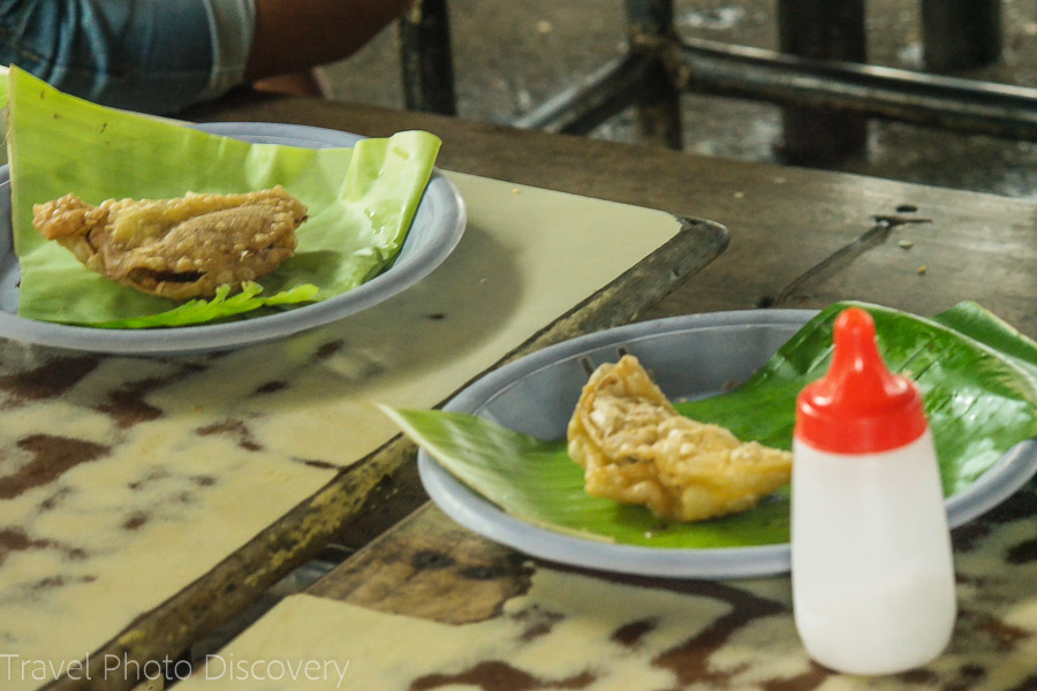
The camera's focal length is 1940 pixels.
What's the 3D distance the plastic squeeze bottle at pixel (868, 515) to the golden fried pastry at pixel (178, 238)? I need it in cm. 54.7 cm
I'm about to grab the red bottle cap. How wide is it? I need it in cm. 5.7 cm
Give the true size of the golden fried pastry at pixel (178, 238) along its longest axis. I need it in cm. 15.7 cm
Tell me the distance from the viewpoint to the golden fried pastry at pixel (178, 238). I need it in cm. 117.0 cm
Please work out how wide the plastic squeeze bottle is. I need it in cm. 6.1 cm
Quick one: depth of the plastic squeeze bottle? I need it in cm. 76.6 cm
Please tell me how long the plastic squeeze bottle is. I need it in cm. 14.5 cm
